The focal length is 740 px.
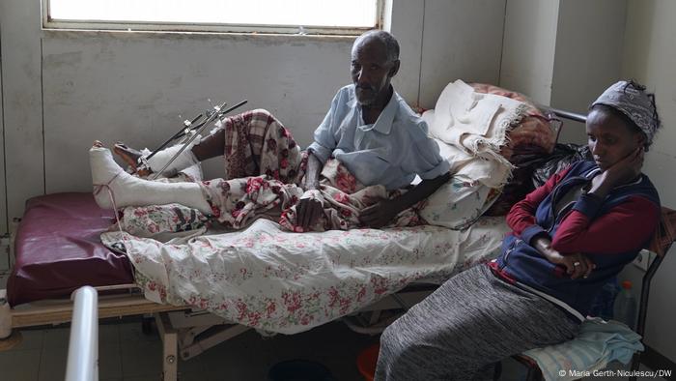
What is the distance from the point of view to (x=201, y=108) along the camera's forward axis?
126 inches

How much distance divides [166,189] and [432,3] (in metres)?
1.58

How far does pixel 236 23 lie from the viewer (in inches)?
128

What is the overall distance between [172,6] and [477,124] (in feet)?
4.57

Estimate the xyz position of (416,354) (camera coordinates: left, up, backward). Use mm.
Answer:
(-224, -467, -2115)

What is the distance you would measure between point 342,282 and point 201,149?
31.4 inches

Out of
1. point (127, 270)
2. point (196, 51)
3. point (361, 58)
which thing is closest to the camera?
point (127, 270)

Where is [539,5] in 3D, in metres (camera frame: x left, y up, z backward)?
(-0.87, 0.80, -3.22)

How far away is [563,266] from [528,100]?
115cm

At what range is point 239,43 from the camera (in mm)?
3197

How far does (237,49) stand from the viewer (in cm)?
320

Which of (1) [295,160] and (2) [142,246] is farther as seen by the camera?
(1) [295,160]

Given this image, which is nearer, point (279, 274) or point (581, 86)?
point (279, 274)

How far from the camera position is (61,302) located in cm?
219

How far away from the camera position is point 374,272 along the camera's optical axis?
8.04 ft

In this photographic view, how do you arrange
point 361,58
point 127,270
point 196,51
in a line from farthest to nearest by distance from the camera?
point 196,51
point 361,58
point 127,270

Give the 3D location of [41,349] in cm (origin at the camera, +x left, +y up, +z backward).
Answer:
(118, -63, -294)

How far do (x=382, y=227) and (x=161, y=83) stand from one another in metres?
1.16

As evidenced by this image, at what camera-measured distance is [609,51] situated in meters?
3.09

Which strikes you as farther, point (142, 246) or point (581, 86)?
point (581, 86)

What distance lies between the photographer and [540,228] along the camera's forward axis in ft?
7.27

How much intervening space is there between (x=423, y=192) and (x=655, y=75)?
1.00 meters

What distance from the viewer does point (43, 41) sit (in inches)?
115
